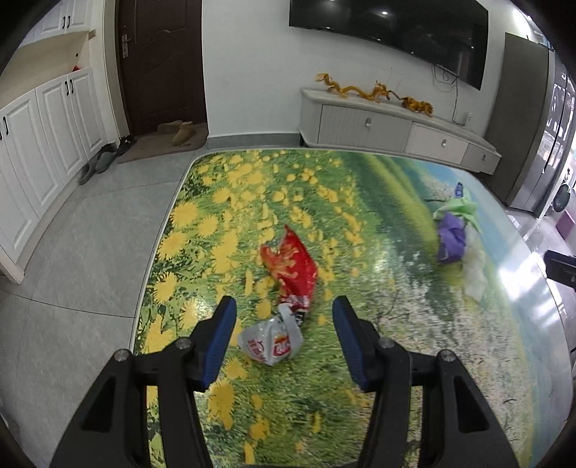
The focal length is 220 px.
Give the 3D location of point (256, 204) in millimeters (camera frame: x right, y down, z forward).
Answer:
(-31, -41, 236)

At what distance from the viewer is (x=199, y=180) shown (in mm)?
267

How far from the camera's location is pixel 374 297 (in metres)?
0.166

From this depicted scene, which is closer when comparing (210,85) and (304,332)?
(304,332)

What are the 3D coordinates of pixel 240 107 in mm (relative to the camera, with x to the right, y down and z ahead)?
(-275, -831, 1159)

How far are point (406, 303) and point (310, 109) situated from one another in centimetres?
113.7

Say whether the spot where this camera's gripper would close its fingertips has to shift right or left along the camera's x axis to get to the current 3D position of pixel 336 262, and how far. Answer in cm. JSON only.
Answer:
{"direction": "right", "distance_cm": 4.5}

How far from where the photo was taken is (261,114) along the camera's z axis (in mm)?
1210

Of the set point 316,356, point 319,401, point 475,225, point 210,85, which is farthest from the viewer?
point 210,85

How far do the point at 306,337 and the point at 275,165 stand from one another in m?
0.231

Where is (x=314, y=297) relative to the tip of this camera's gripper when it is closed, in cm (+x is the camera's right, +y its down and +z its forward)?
(2.3, 0.7, 3.5)

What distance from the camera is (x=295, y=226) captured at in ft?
0.709

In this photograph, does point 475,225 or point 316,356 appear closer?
point 316,356

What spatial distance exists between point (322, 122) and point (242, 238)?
3.417 ft

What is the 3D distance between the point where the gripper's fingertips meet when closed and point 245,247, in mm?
80

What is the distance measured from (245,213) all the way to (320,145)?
1.053 meters

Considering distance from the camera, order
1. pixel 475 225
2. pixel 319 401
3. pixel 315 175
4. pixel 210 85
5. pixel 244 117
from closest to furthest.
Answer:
1. pixel 319 401
2. pixel 475 225
3. pixel 315 175
4. pixel 210 85
5. pixel 244 117

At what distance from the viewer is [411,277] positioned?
0.586ft

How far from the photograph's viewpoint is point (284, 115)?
4.009 feet

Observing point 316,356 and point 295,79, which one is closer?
point 316,356

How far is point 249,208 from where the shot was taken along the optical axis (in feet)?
0.758

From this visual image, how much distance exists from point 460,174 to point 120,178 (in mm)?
1716

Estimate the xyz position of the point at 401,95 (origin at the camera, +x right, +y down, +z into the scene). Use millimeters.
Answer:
(801, -1009, 1112)

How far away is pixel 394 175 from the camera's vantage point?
0.298 metres

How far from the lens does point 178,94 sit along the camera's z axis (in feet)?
4.654

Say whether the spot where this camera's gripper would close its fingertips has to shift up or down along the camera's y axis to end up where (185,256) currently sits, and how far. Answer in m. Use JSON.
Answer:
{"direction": "up", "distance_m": 0.022}

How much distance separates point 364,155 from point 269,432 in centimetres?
38.0
